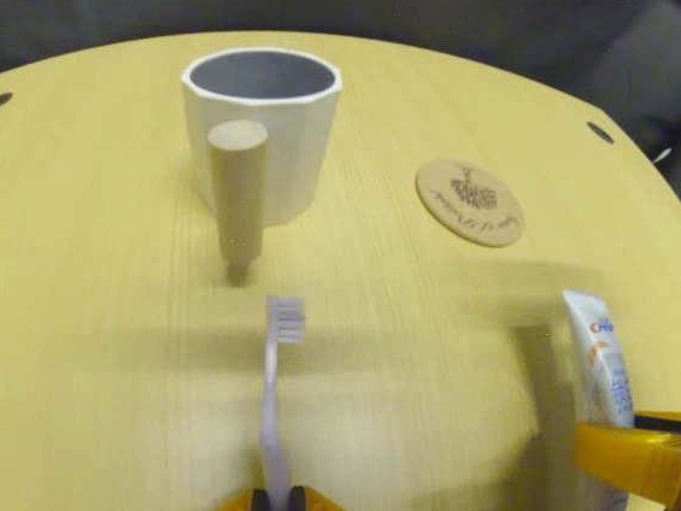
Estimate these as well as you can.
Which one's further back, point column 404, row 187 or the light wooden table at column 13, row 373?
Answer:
Point column 404, row 187
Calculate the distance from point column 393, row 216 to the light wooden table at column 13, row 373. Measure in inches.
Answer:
Around 11.2 inches
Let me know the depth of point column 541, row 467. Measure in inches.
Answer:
Around 7.5 inches
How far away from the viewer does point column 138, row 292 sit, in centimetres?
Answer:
Around 20.6 centimetres
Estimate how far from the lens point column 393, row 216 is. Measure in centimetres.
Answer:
Around 28.8 centimetres
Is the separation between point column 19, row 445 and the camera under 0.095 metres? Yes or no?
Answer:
No
